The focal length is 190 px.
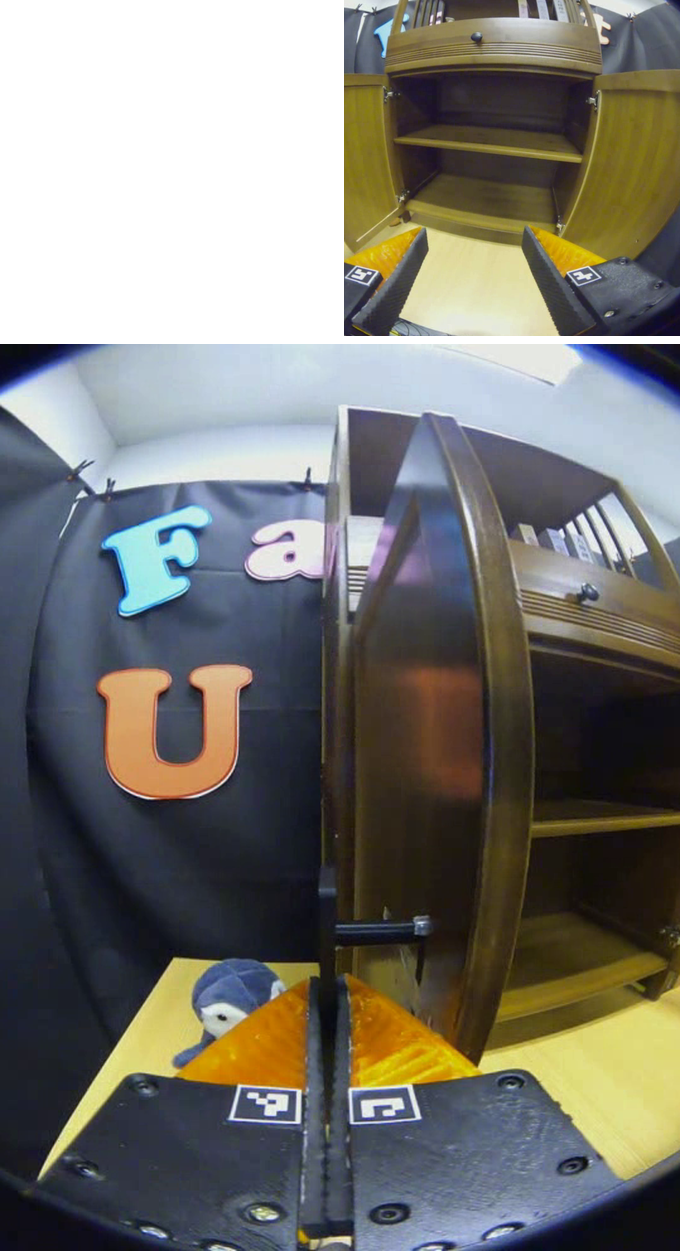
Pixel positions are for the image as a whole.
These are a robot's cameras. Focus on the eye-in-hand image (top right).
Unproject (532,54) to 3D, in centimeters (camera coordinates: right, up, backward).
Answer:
(5.8, 27.2, -32.6)

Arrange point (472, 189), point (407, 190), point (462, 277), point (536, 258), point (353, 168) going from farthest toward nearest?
point (472, 189), point (407, 190), point (462, 277), point (353, 168), point (536, 258)

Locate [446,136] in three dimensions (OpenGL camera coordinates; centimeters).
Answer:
(-19.2, 10.5, -51.6)

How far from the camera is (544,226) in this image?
59.0 cm

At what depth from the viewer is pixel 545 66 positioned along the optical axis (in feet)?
1.101

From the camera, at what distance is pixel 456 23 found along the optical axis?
0.973ft

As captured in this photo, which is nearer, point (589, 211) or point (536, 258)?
point (536, 258)

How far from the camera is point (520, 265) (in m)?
0.520

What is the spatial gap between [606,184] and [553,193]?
0.489 meters

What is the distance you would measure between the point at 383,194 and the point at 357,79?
393 millimetres

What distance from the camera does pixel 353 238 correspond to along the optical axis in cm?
32.0

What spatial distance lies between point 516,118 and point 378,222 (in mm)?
675

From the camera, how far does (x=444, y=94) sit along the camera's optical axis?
2.300 feet

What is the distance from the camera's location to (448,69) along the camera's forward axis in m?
0.355

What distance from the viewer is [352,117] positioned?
0.291 metres

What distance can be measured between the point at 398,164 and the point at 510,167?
0.484 metres

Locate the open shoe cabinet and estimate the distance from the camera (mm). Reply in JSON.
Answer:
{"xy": [494, 121], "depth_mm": 742}

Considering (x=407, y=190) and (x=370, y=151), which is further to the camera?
(x=407, y=190)
